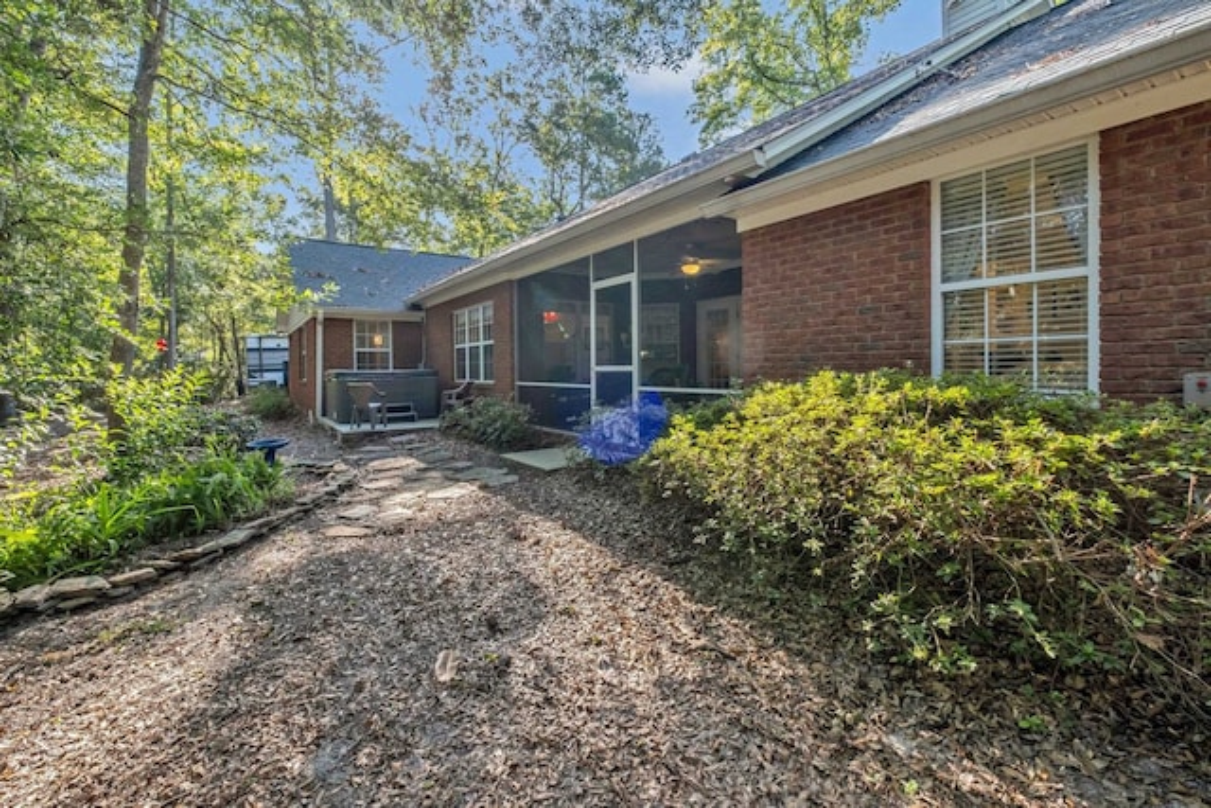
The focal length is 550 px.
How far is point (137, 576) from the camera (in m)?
3.89
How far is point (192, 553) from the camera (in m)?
4.26
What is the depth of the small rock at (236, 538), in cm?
462.9
